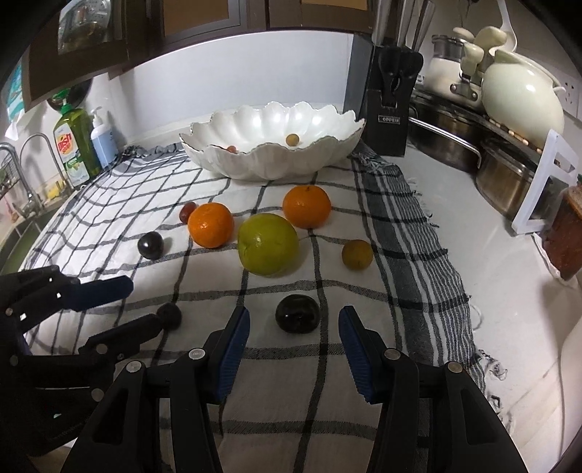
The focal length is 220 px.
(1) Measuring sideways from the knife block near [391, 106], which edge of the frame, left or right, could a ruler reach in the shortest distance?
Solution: right
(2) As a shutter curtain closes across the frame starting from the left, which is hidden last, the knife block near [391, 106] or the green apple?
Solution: the knife block
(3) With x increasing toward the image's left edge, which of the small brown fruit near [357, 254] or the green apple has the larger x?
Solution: the green apple
